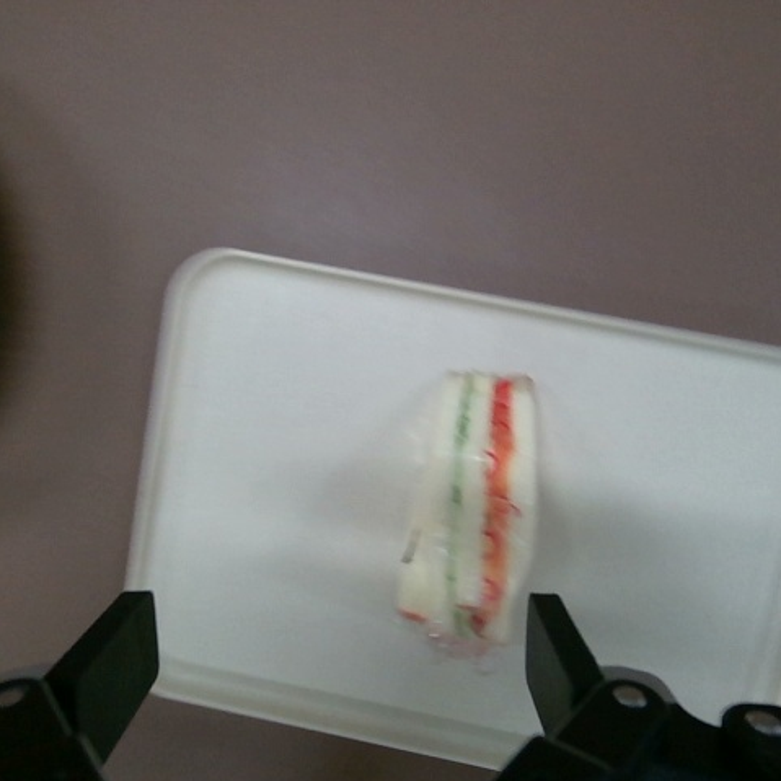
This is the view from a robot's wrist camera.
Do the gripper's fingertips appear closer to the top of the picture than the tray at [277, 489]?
no
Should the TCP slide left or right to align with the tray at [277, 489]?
left
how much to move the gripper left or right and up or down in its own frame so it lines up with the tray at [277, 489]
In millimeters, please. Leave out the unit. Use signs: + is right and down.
-54, 34
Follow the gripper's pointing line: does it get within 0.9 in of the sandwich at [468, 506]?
no
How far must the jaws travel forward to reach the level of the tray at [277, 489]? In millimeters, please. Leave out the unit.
202
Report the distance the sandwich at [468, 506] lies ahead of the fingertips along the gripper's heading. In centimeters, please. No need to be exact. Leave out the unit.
14
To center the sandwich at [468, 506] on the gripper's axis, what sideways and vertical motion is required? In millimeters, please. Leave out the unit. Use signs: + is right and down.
49, 22
